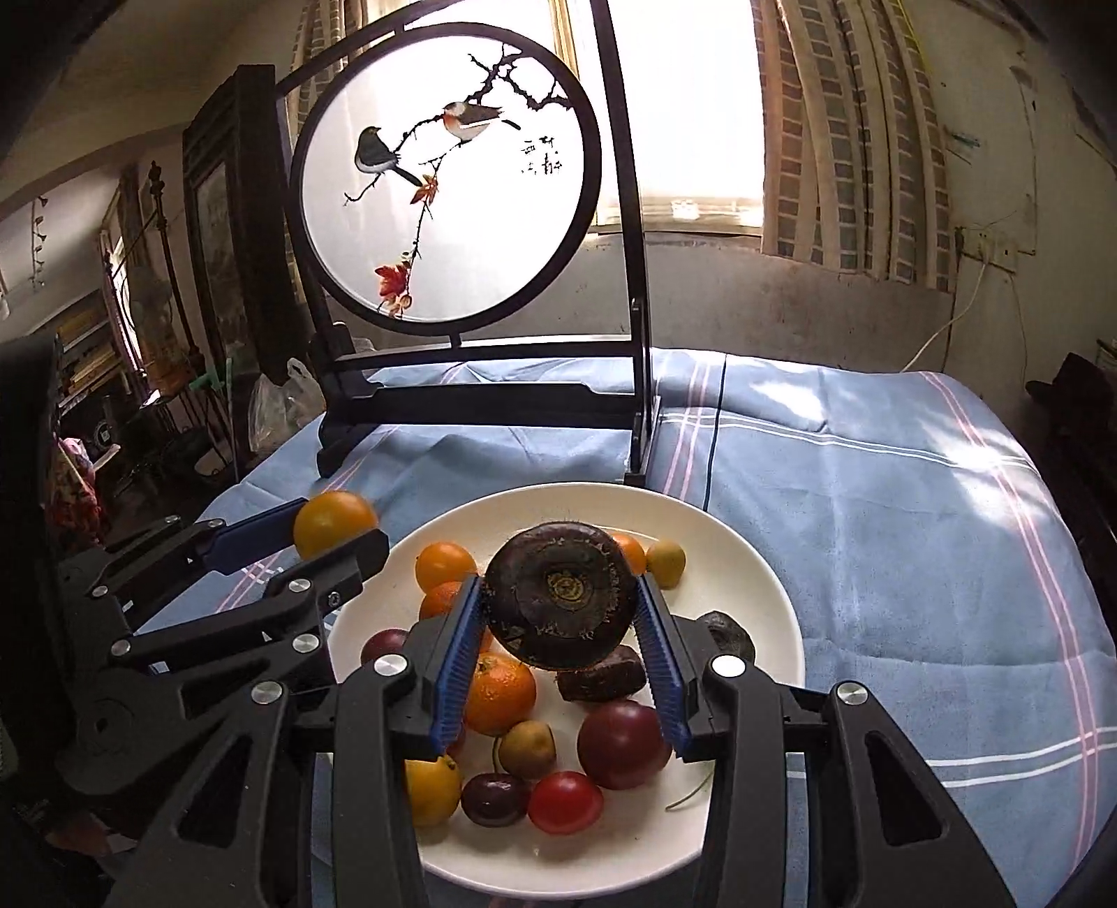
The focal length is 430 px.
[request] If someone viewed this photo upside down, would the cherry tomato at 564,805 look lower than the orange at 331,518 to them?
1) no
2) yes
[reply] 1) no
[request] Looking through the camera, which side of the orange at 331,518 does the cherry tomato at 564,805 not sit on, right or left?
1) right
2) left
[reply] 2) left
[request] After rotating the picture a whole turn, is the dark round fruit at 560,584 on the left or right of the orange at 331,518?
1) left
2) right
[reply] 2) right
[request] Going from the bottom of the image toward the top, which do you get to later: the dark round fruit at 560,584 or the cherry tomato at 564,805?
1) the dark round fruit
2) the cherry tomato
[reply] 1) the dark round fruit
